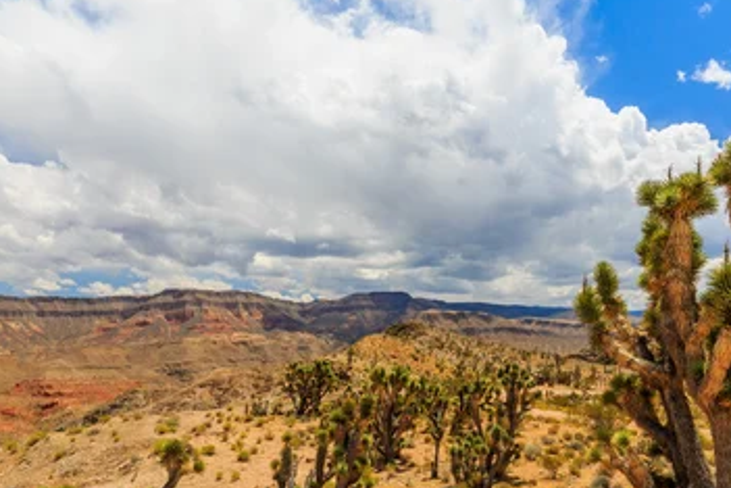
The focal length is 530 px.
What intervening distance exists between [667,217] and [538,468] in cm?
1709

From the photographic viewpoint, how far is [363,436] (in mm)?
15503

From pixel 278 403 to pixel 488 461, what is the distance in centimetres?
2954

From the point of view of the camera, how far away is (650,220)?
8.62m

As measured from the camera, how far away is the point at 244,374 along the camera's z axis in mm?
82018

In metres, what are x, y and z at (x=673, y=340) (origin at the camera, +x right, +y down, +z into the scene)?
(4.83, 1.52, 7.47)

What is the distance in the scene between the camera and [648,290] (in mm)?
8374

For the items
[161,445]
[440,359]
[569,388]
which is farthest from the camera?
[440,359]

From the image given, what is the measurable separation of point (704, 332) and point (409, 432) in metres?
27.3

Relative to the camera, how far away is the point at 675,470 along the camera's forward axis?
7.67m

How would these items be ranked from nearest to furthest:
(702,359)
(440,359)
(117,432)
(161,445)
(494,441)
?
(702,359) < (161,445) < (494,441) < (117,432) < (440,359)

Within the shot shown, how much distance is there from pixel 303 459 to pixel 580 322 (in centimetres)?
1832

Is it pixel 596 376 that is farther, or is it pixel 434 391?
pixel 596 376

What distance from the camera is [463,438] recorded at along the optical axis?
19.9m

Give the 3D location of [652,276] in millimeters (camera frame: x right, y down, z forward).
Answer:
(4843, 552, 8189)

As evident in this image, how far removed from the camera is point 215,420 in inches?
1416

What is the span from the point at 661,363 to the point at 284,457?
1122cm

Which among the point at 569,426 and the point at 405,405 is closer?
the point at 405,405

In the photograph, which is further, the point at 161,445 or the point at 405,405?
the point at 405,405

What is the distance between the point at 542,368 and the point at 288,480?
6526 cm

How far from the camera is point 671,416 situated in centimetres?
775

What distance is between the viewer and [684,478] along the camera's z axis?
7.51 metres

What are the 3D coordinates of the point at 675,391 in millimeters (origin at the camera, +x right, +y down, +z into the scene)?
(5072, 2405, 7699)
